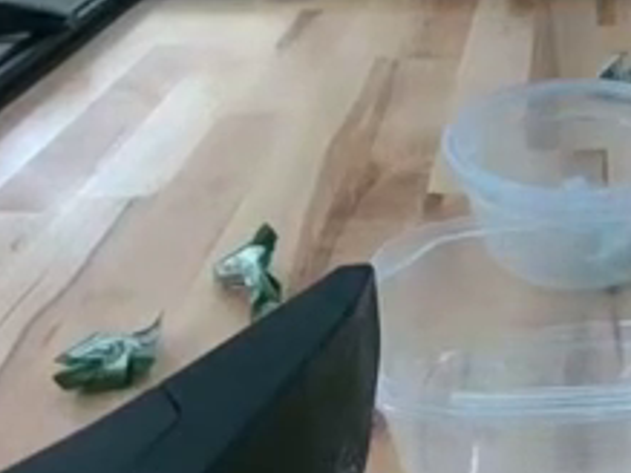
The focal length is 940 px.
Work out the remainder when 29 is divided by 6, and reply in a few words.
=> 5
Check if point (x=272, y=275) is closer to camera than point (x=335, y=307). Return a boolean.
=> False
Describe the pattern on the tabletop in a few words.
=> wood grain in joined planks
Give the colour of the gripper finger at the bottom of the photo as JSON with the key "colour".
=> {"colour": "black"}
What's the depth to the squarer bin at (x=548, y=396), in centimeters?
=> 29 cm
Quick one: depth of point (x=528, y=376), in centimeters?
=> 32 cm
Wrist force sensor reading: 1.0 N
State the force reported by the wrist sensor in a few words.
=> 1.0 N
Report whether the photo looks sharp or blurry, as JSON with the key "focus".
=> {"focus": "blurry"}
